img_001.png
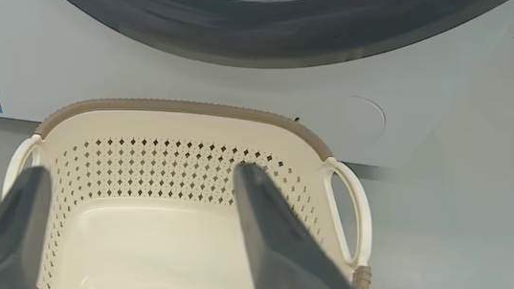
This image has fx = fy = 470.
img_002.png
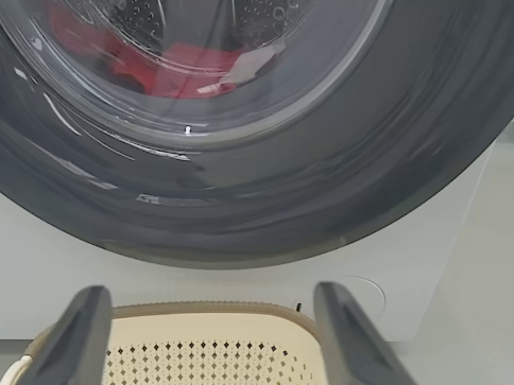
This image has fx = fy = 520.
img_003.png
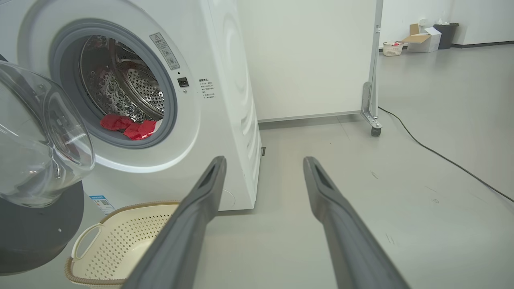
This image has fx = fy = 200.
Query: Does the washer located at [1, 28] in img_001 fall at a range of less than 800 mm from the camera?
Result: Yes
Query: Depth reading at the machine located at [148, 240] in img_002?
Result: Approximately 399 mm.
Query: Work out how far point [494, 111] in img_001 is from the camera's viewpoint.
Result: Approximately 786 mm.
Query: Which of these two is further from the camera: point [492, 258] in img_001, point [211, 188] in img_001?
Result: Point [492, 258] in img_001, I'd say.
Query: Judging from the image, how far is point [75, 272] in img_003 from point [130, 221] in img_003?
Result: About 163 mm.
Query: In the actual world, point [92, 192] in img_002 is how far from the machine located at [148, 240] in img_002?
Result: Around 58 mm, point to point.
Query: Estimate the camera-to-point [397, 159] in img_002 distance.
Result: That's 390 mm.
